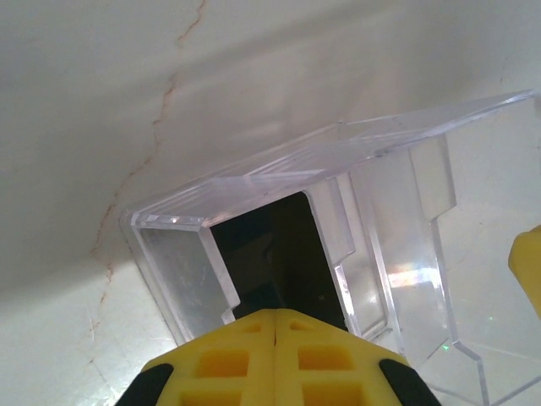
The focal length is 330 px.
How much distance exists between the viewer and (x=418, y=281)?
0.578 feet

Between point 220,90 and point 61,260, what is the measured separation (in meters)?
0.076

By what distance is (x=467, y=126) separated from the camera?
6.92 inches

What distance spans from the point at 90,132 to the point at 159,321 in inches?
2.71

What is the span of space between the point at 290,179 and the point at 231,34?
6.1cm

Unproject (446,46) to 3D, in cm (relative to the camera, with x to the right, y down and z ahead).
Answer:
(8.6, -7.7, 16.1)

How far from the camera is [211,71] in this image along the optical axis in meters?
0.115

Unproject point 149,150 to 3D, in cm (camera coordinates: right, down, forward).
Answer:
(-4.0, -1.7, 11.0)

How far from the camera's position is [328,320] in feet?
0.315

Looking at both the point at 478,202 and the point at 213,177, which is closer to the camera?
the point at 213,177

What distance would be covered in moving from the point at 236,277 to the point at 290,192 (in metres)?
0.027

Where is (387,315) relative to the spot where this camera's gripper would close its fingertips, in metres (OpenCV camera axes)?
(0.058, 0.023, 0.076)

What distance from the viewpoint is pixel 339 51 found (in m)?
0.136

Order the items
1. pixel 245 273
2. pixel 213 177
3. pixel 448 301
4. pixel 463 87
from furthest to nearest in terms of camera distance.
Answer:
pixel 448 301
pixel 463 87
pixel 213 177
pixel 245 273

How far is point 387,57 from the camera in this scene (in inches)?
5.79

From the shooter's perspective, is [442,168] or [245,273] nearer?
[245,273]

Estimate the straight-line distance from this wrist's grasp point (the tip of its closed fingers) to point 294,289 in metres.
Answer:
0.012

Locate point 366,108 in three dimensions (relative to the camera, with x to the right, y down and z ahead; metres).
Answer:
(0.042, -0.041, 0.146)

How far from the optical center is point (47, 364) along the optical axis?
10.6 centimetres

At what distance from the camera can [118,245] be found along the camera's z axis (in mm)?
110

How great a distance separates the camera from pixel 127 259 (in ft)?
0.367

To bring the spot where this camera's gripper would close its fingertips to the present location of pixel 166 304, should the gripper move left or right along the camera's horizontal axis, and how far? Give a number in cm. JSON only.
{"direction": "left", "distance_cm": 3.9}

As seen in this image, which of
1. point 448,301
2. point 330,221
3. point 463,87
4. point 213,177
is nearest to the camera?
point 213,177

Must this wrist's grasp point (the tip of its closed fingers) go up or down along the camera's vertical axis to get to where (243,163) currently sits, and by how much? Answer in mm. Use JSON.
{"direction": "up", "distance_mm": 49}

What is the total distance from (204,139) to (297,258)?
55mm

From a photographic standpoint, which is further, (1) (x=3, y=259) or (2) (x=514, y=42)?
(2) (x=514, y=42)

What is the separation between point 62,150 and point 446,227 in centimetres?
18.0
